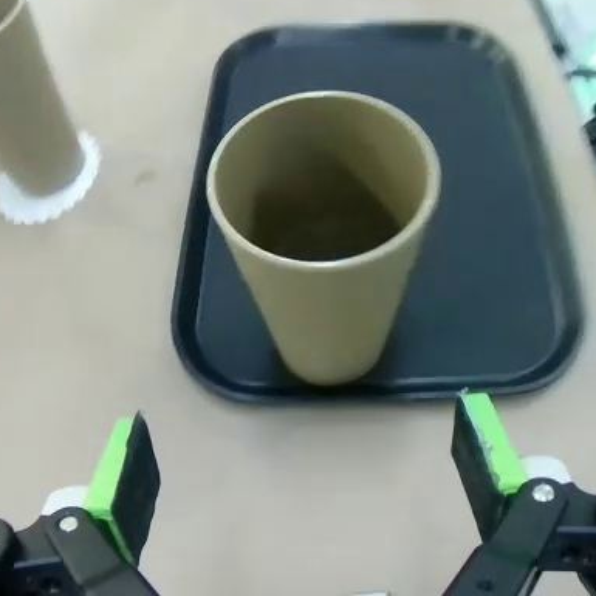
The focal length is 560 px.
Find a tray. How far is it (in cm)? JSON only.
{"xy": [491, 316], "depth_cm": 34.3}
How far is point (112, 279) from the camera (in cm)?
37.6
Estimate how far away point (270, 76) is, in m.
0.471
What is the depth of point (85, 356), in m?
0.344
